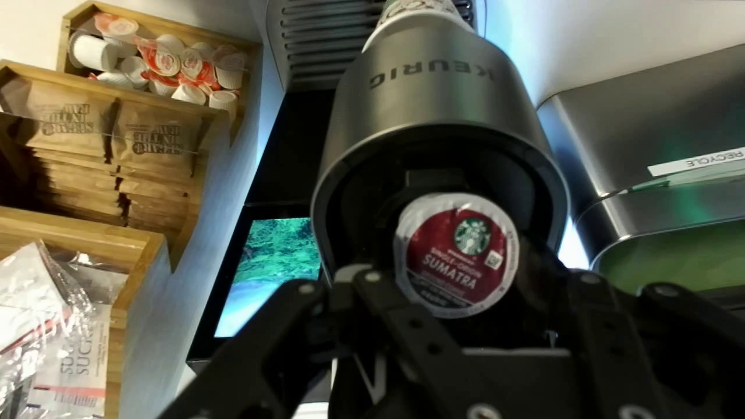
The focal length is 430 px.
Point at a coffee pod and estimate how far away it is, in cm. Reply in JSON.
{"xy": [457, 256], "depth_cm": 15.1}
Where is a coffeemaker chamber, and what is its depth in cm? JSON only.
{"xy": [514, 187], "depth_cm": 18.2}
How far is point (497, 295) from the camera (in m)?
0.153
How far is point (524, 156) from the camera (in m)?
0.165
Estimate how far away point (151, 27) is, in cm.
40.8
